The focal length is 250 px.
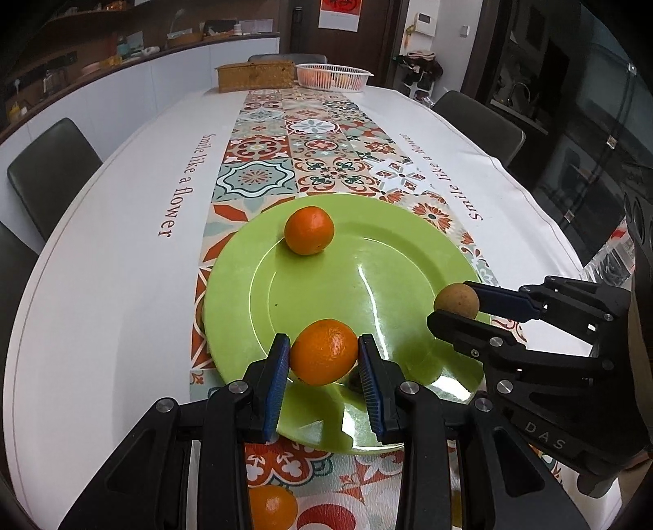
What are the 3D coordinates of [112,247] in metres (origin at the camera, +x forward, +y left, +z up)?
(0.206, 0.236, 0.033)

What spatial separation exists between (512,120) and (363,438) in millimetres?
2503

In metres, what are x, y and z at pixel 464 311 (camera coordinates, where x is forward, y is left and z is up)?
(0.129, -0.082, -0.020)

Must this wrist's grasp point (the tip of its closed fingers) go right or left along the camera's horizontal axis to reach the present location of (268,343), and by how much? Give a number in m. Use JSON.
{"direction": "left", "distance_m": 0.036}

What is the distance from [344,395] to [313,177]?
254mm

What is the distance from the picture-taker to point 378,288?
0.199m

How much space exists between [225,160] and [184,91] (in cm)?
161.9

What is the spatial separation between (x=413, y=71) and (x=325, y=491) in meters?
2.242

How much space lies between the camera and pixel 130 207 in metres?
0.247

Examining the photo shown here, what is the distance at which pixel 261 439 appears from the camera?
0.062 m

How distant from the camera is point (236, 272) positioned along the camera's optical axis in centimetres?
18.0

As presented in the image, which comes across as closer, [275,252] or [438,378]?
[438,378]

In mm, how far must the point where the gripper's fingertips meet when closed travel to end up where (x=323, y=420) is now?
47

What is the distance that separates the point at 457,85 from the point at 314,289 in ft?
6.677

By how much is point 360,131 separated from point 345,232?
0.310 meters

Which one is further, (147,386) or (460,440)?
(147,386)

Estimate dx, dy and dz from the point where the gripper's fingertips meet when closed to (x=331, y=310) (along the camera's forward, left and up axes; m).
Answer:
(0.054, -0.006, 0.010)

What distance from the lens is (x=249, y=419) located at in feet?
0.213

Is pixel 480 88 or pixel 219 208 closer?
pixel 219 208

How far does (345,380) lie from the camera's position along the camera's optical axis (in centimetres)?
14.9

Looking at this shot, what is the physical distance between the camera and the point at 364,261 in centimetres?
21.4

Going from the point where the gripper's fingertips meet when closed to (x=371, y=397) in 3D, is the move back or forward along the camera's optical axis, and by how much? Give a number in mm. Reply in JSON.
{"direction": "back", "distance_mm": 50}

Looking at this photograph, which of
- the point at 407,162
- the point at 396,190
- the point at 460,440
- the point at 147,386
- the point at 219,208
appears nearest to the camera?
the point at 460,440

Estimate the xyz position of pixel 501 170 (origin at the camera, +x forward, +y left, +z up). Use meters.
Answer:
(0.434, -0.411, 0.247)

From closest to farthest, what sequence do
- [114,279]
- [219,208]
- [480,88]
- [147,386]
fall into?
[147,386], [114,279], [219,208], [480,88]

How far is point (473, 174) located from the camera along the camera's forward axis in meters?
0.382

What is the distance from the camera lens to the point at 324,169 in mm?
313
